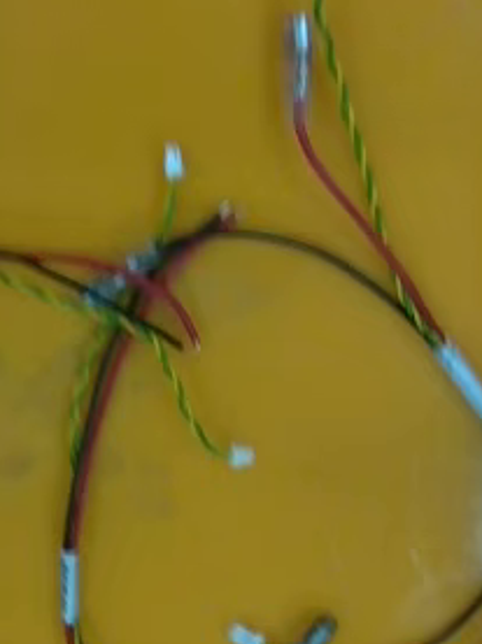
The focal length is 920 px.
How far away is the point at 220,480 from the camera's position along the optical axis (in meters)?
0.24

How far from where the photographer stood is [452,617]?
26.3 cm

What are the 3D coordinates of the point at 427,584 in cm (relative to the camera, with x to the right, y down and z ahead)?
(4.9, 7.1, 25.8)

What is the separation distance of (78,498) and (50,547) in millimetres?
19

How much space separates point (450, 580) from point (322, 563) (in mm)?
35

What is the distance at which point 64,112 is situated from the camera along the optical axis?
0.20 metres

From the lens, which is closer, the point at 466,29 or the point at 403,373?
the point at 466,29

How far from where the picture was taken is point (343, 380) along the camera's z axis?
23.0cm

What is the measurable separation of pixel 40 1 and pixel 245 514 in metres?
0.14

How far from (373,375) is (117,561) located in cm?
8.5

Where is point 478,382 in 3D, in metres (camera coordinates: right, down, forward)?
(0.056, 0.014, 0.232)

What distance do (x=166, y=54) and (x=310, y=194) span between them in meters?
0.04

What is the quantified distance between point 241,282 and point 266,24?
5.8 centimetres

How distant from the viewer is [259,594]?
25.5cm

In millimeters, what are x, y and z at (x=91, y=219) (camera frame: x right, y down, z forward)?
(-34, -23, 207)

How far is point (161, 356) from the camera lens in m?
0.22

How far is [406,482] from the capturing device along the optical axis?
0.24 meters

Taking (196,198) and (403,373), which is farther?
(403,373)

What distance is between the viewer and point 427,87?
0.664ft

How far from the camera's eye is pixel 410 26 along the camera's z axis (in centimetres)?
19.7
